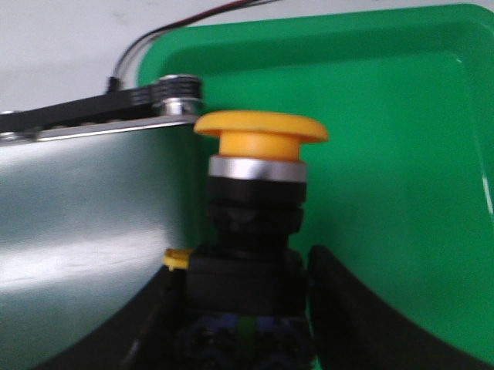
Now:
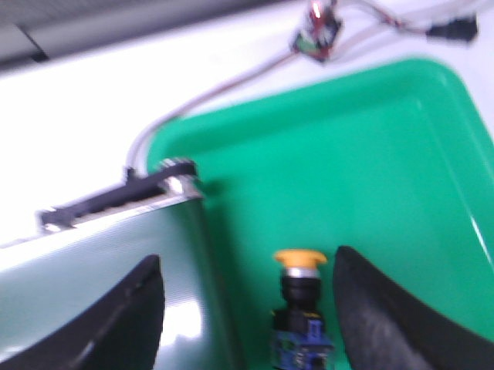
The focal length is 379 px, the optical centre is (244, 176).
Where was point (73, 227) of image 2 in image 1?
[40, 140]
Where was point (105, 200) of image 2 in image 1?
[82, 113]
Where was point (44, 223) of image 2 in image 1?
[3, 131]
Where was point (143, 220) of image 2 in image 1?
[127, 140]
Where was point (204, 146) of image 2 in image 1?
[208, 68]
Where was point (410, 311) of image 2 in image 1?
on the gripper
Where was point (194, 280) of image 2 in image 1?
[183, 222]
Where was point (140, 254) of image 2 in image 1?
[121, 184]
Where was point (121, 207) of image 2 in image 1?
[102, 125]
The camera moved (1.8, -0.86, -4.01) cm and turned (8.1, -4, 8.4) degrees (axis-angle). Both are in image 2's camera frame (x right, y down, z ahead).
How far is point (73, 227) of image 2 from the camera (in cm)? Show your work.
In image 1: (40, 140)
Lens distortion: small
Corrected for the turn = (40, 140) rotated by (-8.1, 4, -8.4) degrees = (73, 221)
Parallax in y = 221 − 227 = -6 px, too small to triangulate
Estimated depth ≈ 23.5 cm
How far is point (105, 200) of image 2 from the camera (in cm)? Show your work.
In image 1: (82, 113)
Lens distortion: small
Corrected for the turn = (82, 113) rotated by (-8.1, 4, -8.4) degrees = (110, 189)
Parallax in y = 189 − 200 = -11 px
Pixels from centre = 189 − 176 = 13 px
Depth = (focal length × move down − pixels from centre × move ahead) / parallax = (379 × (-0.86) − 13 × (-4.01)) / (-11) = (-325.94 − (-52.13)) / (-11) = -273.81 / (-11) = 24.9 cm
